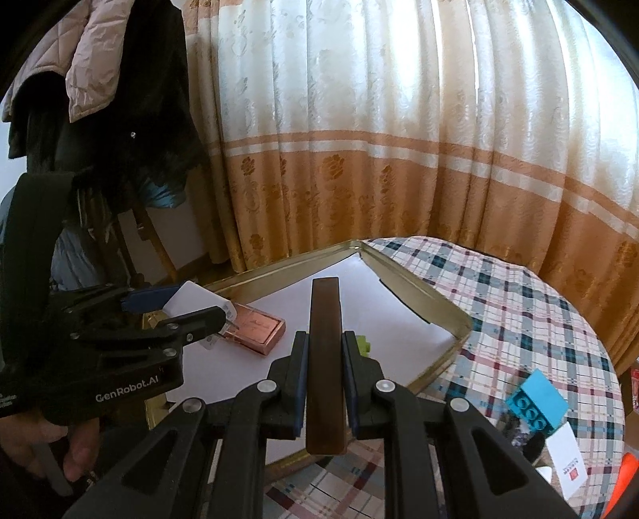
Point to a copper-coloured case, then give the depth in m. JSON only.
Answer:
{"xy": [256, 329], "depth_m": 0.233}

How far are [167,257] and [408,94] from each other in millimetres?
978

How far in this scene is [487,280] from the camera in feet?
1.051

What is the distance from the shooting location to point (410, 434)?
2.14 inches

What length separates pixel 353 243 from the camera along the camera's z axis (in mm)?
326

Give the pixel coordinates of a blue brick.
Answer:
(537,401)

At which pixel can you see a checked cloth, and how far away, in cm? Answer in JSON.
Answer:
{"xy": [519, 303], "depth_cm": 27.1}

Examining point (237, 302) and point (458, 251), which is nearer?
point (237, 302)

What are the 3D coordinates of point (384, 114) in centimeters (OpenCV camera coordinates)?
(15.3, -39.1, 49.2)

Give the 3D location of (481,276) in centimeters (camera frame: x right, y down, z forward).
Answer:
(25.1, 0.2, 32.8)

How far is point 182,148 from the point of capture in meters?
0.593

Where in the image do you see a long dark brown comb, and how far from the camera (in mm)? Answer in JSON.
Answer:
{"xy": [324, 359], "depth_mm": 107}

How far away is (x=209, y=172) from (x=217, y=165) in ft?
0.397

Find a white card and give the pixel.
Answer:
[567,454]

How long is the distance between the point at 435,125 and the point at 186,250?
1.396 meters

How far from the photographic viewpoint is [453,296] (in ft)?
0.996

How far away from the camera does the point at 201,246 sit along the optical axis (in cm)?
137.4

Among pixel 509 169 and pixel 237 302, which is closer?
pixel 237 302

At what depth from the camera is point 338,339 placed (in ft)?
0.372

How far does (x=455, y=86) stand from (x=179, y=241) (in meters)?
1.456

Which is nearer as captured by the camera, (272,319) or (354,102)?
(272,319)

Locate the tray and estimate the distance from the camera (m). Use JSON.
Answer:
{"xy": [431, 301], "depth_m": 0.247}

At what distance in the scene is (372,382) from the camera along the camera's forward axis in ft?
0.269
